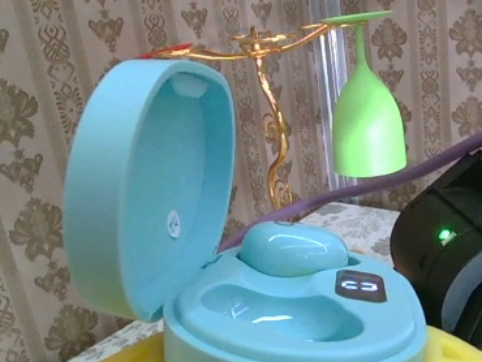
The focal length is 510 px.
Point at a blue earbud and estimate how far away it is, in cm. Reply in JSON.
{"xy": [280, 249], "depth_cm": 9.2}
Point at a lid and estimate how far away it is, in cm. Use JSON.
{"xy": [150, 162], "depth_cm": 8.1}
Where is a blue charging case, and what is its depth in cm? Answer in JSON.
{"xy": [280, 337], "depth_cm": 6.3}
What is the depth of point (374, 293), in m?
0.082
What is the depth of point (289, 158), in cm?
90.9
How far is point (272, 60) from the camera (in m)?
0.850
